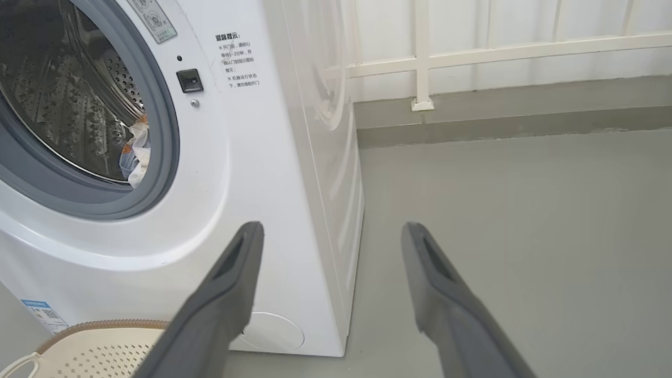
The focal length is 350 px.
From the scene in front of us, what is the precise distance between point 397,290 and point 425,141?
58.6 centimetres

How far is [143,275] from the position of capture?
1.589 feet

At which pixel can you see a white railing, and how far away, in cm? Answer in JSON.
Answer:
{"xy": [541, 49], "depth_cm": 101.1}

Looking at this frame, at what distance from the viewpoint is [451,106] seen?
3.738ft

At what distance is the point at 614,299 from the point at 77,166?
34.02 inches

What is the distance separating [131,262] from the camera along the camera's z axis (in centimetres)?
48.5

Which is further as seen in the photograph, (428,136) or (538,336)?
(428,136)

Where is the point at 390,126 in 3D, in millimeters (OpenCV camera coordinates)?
(165, -194, 1070)

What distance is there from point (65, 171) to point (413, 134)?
2.879 ft

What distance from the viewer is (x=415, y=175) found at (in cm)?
97.6

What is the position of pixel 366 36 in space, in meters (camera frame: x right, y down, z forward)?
(0.092, -0.458, 1.034)

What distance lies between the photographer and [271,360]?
0.57m

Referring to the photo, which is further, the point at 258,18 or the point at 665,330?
the point at 665,330

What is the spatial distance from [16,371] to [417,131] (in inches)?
40.26

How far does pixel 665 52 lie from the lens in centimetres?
108.9

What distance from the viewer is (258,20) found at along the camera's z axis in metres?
0.27

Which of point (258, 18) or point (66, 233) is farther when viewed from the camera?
point (66, 233)

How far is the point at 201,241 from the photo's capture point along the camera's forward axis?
428mm
